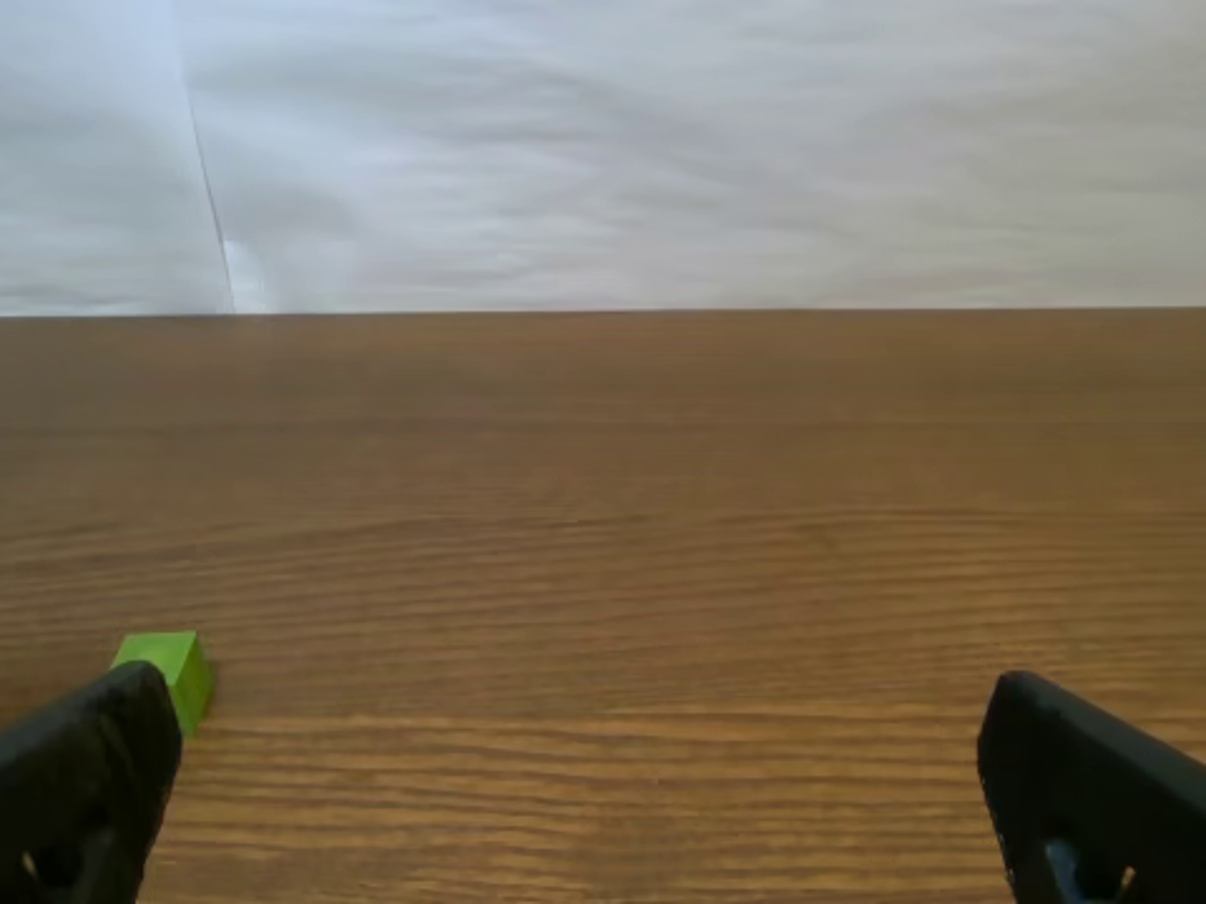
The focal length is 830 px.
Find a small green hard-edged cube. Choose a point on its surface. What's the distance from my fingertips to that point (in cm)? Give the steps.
Where the fingertips would meet: at (576, 713), depth ≈ 9.9 cm
Small green hard-edged cube: at (179, 656), depth ≈ 30.1 cm
Ahead = object depth - fingertip depth = 30.1 - 9.9 = 20.2 cm
Right of the fingertips ≈ -14.5 cm
Down from the fingertips ≈ 4.2 cm
Straight-line distance = √(ahead² + right² + down²) = √(20.2² + (-14.5)² + 4.2²) = 25.2 cm
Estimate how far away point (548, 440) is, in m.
0.473
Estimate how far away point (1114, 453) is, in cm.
46.6
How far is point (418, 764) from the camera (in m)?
0.291
